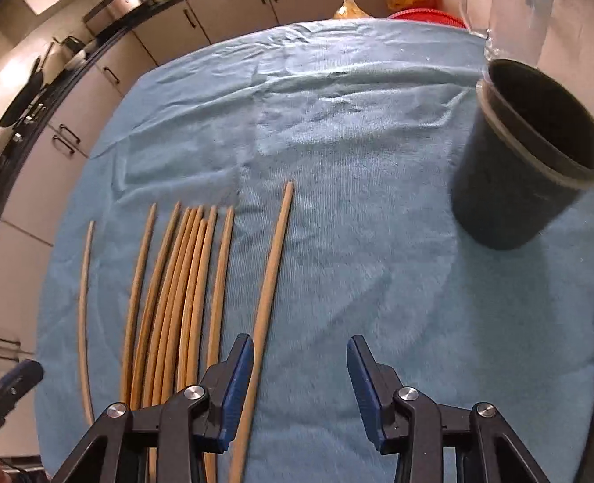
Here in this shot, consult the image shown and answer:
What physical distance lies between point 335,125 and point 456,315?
0.17m

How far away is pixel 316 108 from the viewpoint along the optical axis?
0.23m

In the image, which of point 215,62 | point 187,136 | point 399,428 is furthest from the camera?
point 215,62

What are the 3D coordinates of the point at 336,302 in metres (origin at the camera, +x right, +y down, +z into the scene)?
(0.024, 0.036, 0.159)

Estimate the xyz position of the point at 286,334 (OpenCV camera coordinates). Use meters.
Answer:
(-0.006, 0.056, 0.157)

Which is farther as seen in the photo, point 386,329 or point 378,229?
point 378,229

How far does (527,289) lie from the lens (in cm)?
13.1

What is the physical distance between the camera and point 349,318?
15.3 centimetres

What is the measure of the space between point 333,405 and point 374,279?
0.08 m

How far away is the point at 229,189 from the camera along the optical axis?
0.21 m

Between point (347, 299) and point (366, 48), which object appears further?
point (366, 48)

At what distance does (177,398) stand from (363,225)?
0.15 m

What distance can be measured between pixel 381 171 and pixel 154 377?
0.746ft

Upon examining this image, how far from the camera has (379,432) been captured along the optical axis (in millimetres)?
57

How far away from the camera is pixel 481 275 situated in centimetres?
14.4

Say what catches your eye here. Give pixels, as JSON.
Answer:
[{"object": "clear glass mug", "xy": [510, 16]}, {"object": "dark cup", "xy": [523, 161]}]

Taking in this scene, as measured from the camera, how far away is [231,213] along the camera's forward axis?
0.644 feet

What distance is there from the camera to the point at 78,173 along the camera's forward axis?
2.574 feet
